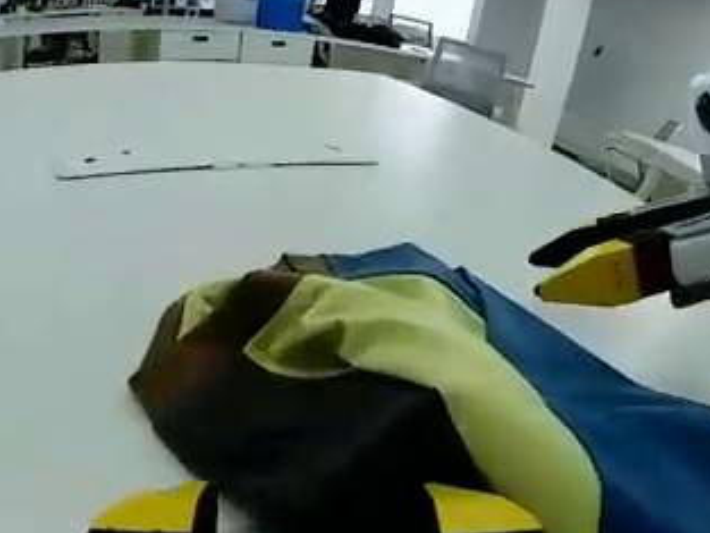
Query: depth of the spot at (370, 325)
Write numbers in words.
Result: fifteen centimetres
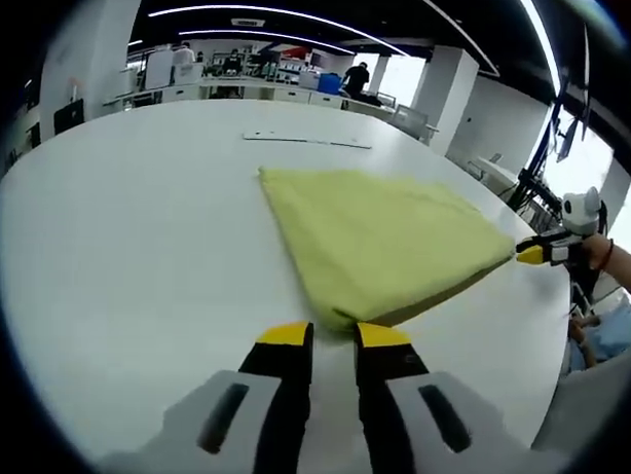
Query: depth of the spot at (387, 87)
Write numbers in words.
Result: four hundred seventy-nine centimetres
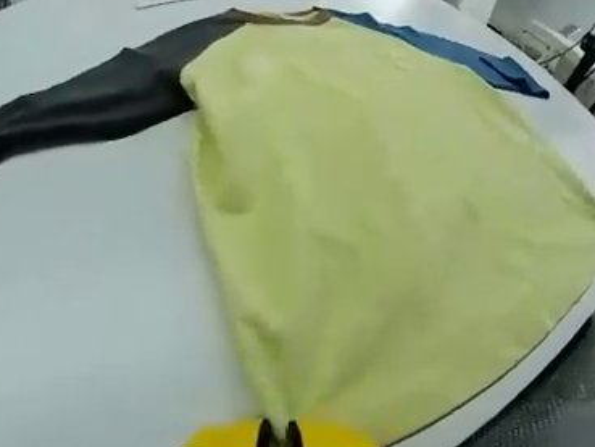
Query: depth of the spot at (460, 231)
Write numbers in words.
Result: nineteen centimetres
